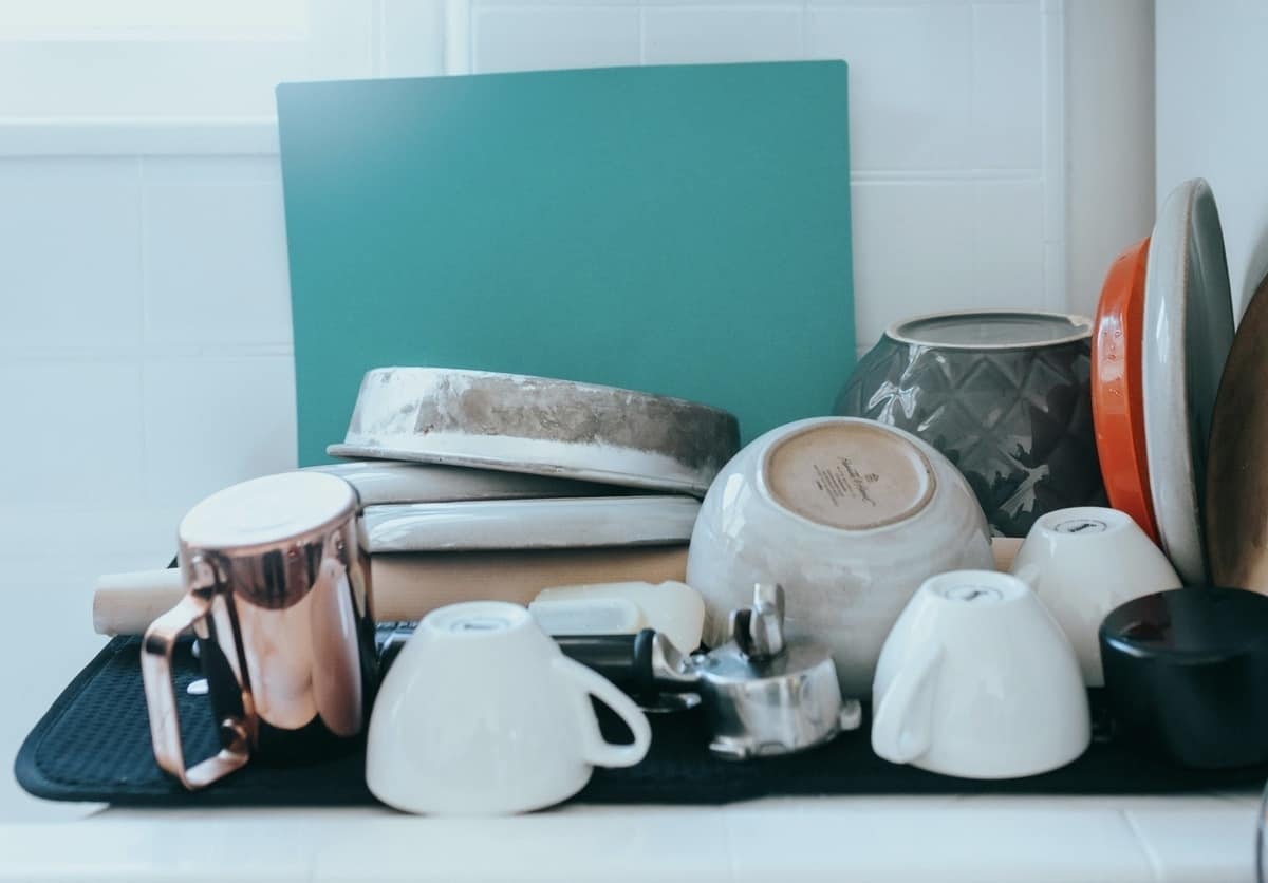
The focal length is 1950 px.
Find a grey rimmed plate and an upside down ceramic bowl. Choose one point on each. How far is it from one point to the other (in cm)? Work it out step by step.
Grey rimmed plate: at (1183, 365), depth ≈ 94.1 cm
Upside down ceramic bowl: at (835, 533), depth ≈ 92.5 cm
Difference across the image ≈ 18.8 cm
Depth difference = 94.1 - 92.5 = 1.6 cm
Straight-line distance = √(difference across the image² + depth difference²) = √(18.8² + 1.6²) = 18.9 cm
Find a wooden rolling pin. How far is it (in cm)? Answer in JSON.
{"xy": [429, 583], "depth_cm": 103.6}
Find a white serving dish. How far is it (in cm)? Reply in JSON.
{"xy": [528, 523], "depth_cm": 102.7}
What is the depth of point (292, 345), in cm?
133.4
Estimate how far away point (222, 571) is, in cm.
84.2
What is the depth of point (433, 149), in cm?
128.8
